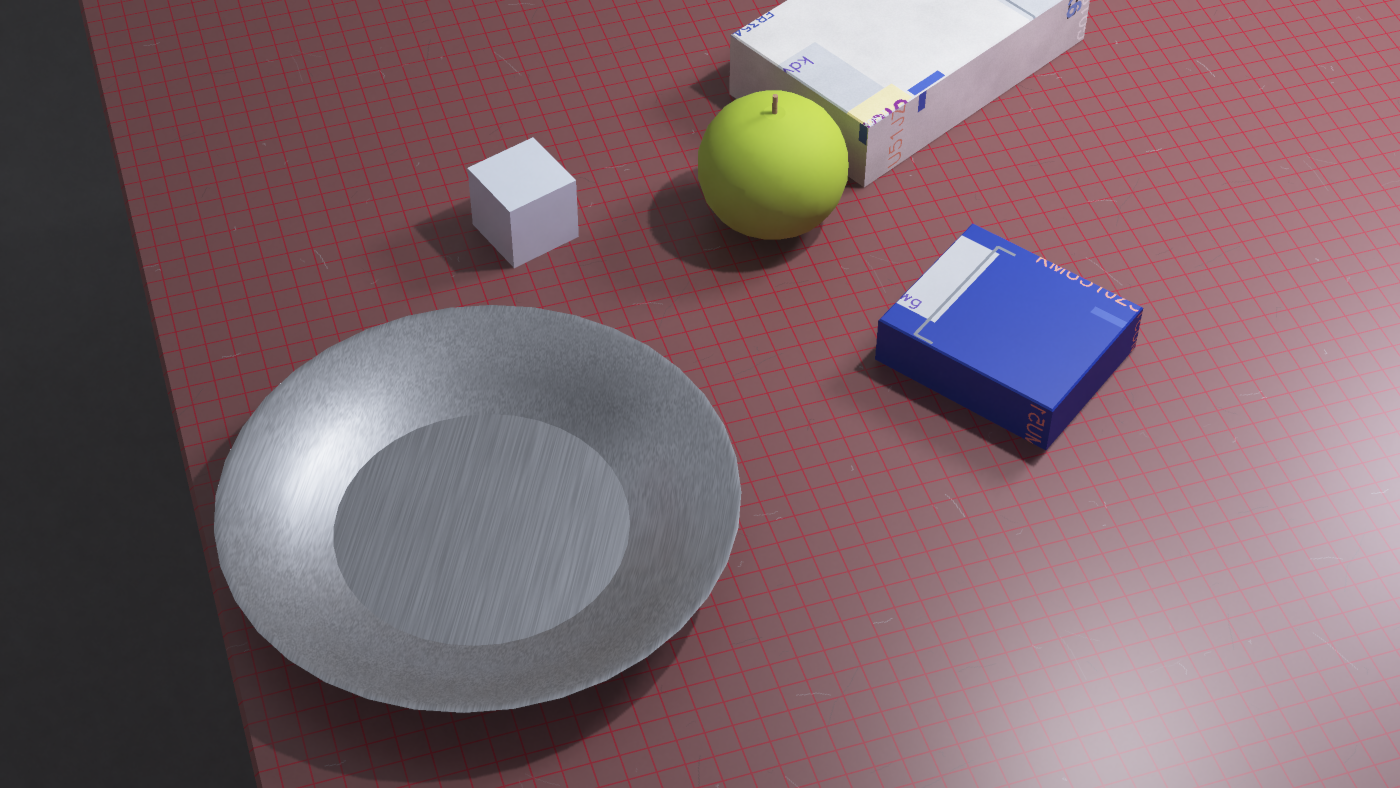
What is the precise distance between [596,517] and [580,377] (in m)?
0.073

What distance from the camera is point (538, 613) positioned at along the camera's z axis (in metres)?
0.973

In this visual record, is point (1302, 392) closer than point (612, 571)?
No

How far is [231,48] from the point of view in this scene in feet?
3.995

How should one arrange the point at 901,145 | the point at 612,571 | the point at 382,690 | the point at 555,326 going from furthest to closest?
the point at 901,145
the point at 555,326
the point at 612,571
the point at 382,690

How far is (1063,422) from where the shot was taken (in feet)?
3.408

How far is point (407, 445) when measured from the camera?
1.033 m

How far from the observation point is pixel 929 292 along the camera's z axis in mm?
1064

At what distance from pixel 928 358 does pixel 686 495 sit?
0.427 feet

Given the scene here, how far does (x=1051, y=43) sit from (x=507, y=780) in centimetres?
49.8

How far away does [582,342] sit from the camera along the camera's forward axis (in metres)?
1.052

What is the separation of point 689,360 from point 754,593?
0.134 metres

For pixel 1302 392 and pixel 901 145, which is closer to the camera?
pixel 1302 392

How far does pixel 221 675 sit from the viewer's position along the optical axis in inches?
69.48

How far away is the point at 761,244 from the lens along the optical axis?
3.685ft

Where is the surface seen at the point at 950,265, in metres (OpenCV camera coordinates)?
(0.113, -0.058, 1.076)

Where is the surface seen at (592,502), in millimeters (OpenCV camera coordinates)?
(-46, 46, 1012)
